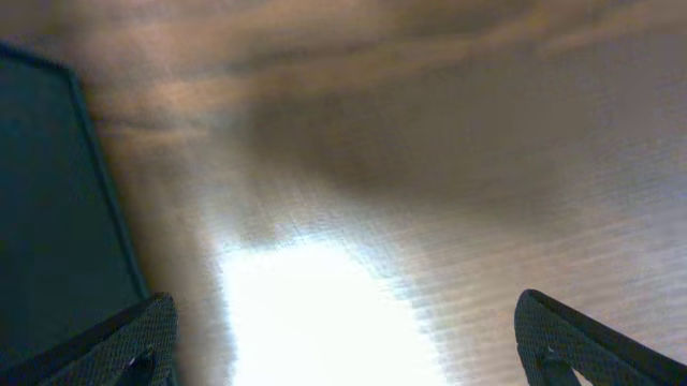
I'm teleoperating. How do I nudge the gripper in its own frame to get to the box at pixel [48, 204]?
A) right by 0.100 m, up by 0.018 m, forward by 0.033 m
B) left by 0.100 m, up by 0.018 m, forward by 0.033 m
B
